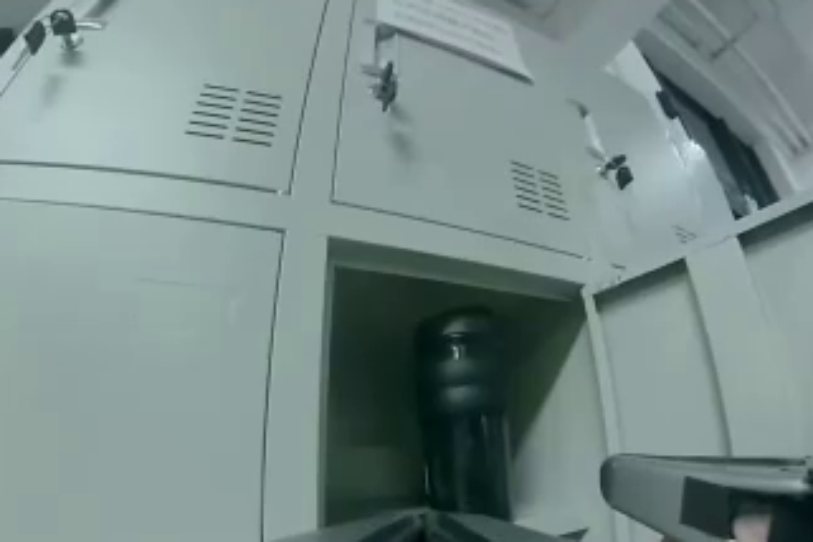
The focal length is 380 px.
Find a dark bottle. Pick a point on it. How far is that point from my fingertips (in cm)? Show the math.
Where the fingertips would meet: pixel (448, 505), depth ≈ 11.0 cm
Dark bottle: pixel (467, 419), depth ≈ 31.8 cm
Forward = object depth − fingertip depth = 31.8 − 11.0 = 20.8 cm
Right of the fingertips ≈ 3.0 cm
Down from the fingertips ≈ 2.3 cm
Straight-line distance = √(forward² + right² + down²) = √(20.8² + 3.0² + 2.3²) = 21.1 cm
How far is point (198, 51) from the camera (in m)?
0.27
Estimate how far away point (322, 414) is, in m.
0.23
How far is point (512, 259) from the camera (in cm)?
32.6
